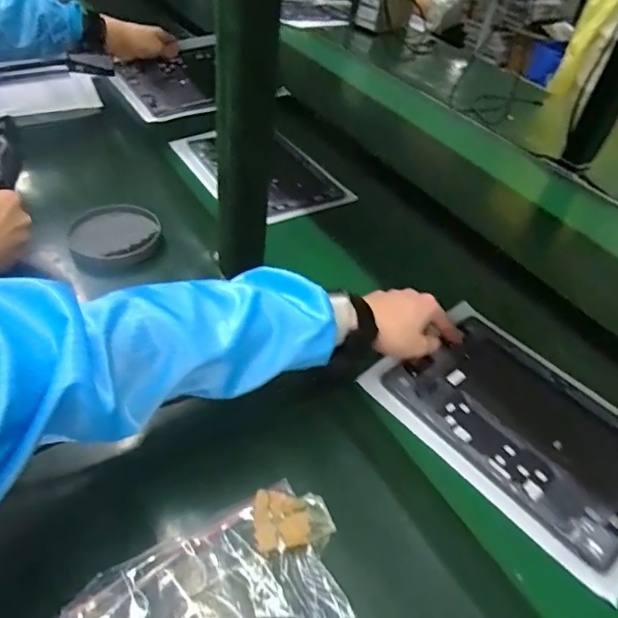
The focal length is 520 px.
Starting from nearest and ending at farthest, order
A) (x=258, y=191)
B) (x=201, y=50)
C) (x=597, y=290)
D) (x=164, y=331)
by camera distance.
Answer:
(x=164, y=331) < (x=258, y=191) < (x=597, y=290) < (x=201, y=50)

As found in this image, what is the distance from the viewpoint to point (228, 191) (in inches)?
26.68

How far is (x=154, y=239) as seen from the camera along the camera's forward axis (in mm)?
674

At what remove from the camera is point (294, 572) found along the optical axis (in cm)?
40.3

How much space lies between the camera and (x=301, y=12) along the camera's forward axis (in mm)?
1759

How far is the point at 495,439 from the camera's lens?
515mm

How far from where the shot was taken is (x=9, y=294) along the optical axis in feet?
1.07

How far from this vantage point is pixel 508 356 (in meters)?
0.61

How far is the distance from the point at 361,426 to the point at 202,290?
21.5 centimetres

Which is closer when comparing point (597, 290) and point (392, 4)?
point (597, 290)

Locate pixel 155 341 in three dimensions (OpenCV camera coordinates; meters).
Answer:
(-0.110, 0.024, 0.373)

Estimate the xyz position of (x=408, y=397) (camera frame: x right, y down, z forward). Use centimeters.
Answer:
(10.4, 9.3, 54.5)

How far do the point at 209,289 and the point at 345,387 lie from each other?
19.3cm

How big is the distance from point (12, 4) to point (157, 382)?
2.283 feet

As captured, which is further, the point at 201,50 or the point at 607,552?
the point at 201,50

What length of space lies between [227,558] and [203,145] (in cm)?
71.7

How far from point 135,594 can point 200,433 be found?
6.13 inches

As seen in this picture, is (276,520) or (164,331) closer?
(164,331)

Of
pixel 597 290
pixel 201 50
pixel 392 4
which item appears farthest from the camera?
pixel 392 4

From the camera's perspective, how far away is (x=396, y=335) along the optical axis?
0.50 meters

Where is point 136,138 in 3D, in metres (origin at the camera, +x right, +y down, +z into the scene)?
(-0.301, -0.298, 0.906)

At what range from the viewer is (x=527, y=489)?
1.580 feet

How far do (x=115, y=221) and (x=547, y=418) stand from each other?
1.910 feet
